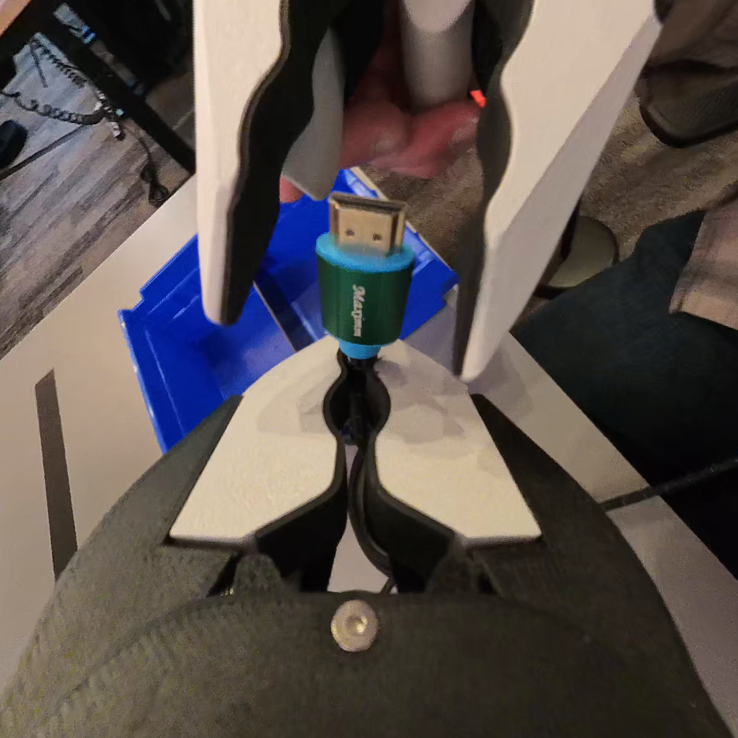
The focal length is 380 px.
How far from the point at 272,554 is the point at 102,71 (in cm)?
183.0

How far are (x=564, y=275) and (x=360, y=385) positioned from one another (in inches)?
41.09

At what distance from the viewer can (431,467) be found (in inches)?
2.98

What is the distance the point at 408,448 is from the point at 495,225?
0.046 metres

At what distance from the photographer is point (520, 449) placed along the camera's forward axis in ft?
0.263

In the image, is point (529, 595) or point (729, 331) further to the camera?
point (729, 331)

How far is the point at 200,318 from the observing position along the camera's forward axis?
465 mm

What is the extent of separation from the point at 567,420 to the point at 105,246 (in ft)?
7.581

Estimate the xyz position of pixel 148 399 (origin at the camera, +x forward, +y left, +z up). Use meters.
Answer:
(0.353, 0.210, -0.030)

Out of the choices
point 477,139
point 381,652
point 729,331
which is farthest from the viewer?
point 729,331

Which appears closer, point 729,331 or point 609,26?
point 609,26

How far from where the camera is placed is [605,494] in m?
0.290

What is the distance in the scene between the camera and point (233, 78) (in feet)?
0.223

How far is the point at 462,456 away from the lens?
78 millimetres

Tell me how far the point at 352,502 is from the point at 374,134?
0.295m

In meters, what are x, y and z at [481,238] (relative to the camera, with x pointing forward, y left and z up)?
(0.062, -0.018, 0.021)

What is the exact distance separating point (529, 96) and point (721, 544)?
39.3 cm

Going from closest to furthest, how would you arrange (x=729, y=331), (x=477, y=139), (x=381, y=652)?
(x=381, y=652) → (x=477, y=139) → (x=729, y=331)

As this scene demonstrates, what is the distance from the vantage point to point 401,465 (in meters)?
0.076

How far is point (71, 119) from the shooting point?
163.1cm

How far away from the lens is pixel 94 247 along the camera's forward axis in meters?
1.945

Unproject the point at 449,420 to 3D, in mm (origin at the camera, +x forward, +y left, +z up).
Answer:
(87, -18, -12)
